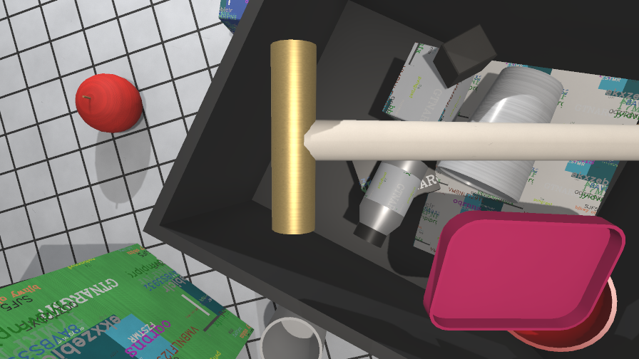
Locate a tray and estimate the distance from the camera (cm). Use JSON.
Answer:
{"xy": [520, 271], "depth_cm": 27.3}

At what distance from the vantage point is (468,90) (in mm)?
334

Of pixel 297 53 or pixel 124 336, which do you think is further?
pixel 124 336

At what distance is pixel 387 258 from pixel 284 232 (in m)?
0.268

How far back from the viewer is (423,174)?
0.334 m

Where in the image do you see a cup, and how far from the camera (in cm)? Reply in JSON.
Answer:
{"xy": [508, 105], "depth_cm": 26.7}

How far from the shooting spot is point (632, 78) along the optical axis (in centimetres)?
32.2

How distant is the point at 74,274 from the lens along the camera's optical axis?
361 millimetres

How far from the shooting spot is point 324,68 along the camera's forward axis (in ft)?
1.463

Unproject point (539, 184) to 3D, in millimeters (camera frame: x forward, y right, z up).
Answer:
(316, 197, -5)

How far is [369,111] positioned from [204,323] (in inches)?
12.76

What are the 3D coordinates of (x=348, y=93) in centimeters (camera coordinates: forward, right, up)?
(44.4, 3.6, 10.8)

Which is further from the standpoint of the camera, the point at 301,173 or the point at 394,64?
the point at 394,64

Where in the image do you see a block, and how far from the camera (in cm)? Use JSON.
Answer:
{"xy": [463, 56], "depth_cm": 26.5}

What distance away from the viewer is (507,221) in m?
0.241

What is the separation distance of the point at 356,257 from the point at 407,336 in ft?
0.551

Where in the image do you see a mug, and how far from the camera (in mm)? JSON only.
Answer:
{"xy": [291, 337], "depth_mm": 450}

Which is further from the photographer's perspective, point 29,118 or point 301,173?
point 29,118

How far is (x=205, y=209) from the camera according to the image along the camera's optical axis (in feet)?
1.033

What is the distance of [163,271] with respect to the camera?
46.0 cm

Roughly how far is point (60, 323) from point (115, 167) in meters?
0.236
